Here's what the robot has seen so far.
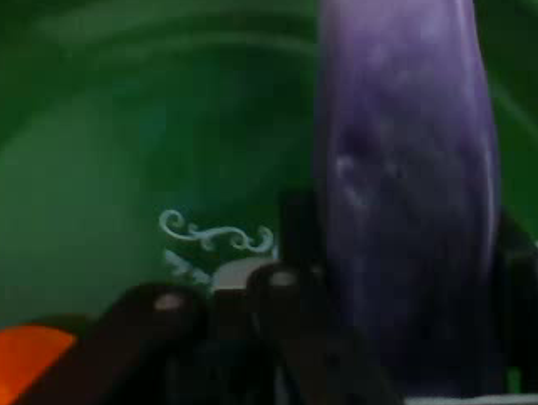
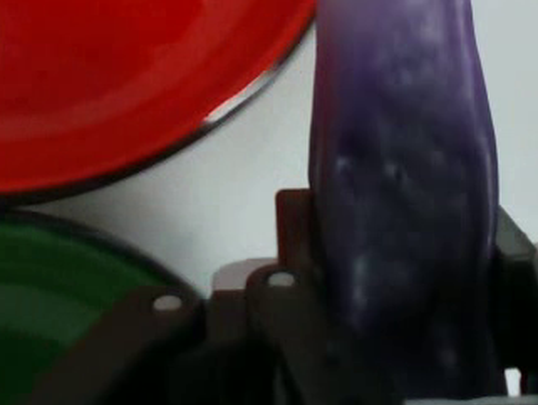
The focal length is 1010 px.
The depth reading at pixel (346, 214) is 0.16 m.
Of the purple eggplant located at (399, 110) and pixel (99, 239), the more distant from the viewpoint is pixel (99, 239).
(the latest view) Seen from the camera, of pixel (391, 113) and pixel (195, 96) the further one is pixel (195, 96).
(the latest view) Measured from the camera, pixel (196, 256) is 0.34 m away.
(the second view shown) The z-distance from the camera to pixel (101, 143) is 0.33 m.
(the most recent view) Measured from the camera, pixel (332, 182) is 0.16 m away.
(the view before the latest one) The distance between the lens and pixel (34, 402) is 0.12 m.
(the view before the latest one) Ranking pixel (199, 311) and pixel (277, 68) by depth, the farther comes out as pixel (277, 68).
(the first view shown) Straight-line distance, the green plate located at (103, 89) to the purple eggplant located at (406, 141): 0.10 m.
